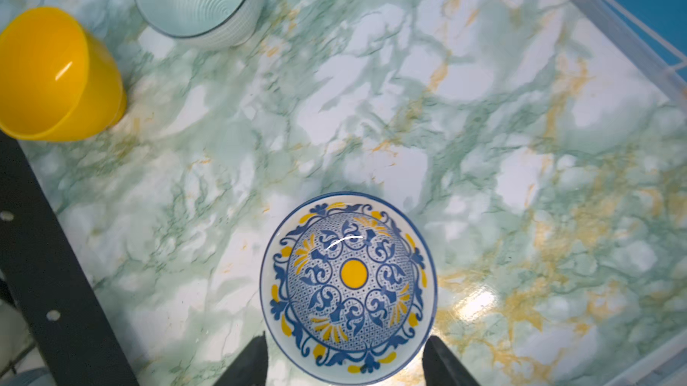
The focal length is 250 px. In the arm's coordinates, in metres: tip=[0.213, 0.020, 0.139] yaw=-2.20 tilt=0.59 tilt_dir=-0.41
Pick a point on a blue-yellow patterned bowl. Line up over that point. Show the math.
Blue-yellow patterned bowl: at (349, 287)
Spot straight below the gripper: (359, 288)
Offset right in the image ≈ -0.009 m
Offset up in the image ≈ 0.000 m
Image right, in the arm's axes = (cos(yaw), sin(yaw)) = (cos(-2.20), sin(-2.20)) = (-0.589, -0.808)
Image up, in the arm's axes = (-sin(yaw), cos(yaw)) = (0.808, -0.589)
Move = offset right × image right + offset up × image up = -0.009 × (-0.589, -0.808) + 0.000 × (0.808, -0.589) = (0.005, 0.007) m
New position = tip + move = (0.213, 0.020) + (0.005, 0.007) = (0.218, 0.027) m
Length of the move = √(0.005² + 0.007²) = 0.009 m
Lined up to begin with (within 0.02 m)? 0.009 < 0.02, so yes
